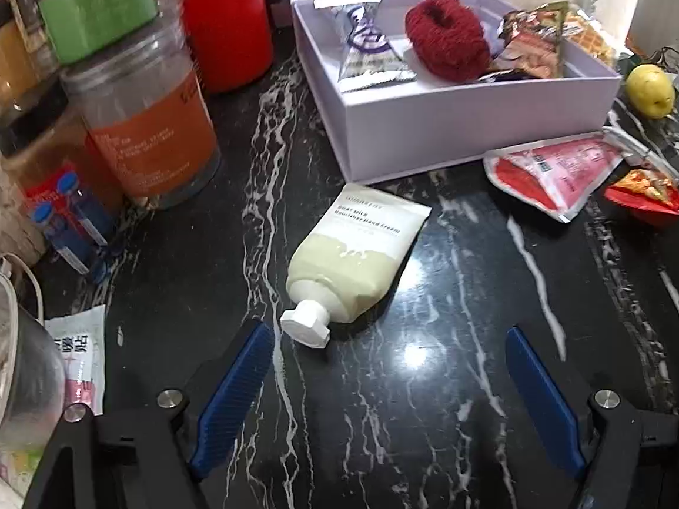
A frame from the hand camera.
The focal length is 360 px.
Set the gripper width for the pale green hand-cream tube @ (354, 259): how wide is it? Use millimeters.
I'd put it at 48 millimeters.
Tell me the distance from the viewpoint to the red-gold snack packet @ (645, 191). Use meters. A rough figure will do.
Roughly 0.18 meters.
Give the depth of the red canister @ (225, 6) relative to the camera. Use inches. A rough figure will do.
About 9 inches.
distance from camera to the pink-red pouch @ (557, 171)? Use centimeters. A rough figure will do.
I'd estimate 22 centimeters.
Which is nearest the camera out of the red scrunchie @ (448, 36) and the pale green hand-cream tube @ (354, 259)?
That's the pale green hand-cream tube.
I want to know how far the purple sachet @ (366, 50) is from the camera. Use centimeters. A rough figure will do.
Estimated at 28 centimeters.
